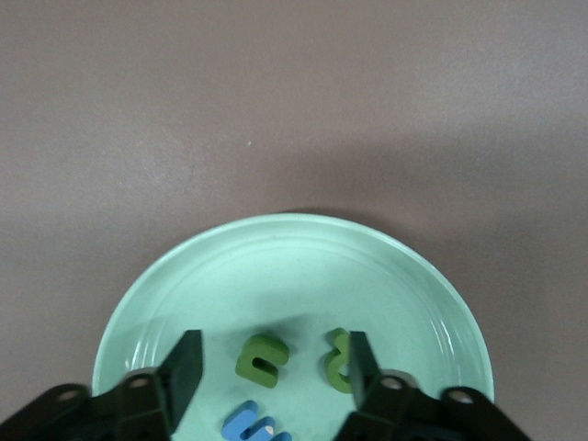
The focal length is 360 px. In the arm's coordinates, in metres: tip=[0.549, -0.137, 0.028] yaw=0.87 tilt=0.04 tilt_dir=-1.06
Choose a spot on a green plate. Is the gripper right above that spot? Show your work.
Green plate: pixel (295, 258)
Where the gripper would land: (278, 332)
Offset right in the image ≈ 0.011 m
Offset up in the image ≈ 0.042 m
Image right, in the arm's axes = (cos(yaw), sin(yaw)) = (cos(0.87), sin(0.87)) = (0.645, 0.764)
Image up, in the arm's axes = (-sin(yaw), cos(yaw)) = (-0.764, 0.645)
Move = offset right · image right + offset up · image up = 0.011 · (0.645, 0.764) + 0.042 · (-0.764, 0.645) = (-0.025, 0.035) m
Target = tip + move = (0.549, -0.137) + (-0.025, 0.035) = (0.524, -0.102) m
Distance to move = √((-0.025)² + 0.035²) = 0.043 m
Lined up (within 0.02 m)? 0.043 ≥ 0.02, so no
